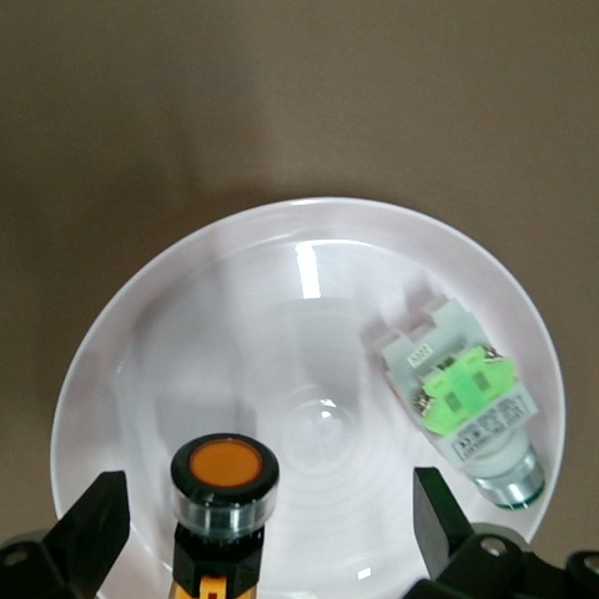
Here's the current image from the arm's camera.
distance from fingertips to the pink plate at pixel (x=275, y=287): 65 mm
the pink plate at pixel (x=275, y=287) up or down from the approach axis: Up
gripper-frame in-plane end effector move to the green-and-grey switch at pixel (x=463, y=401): Right by 65 mm, up by 26 mm
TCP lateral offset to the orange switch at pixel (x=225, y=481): Left by 13 mm
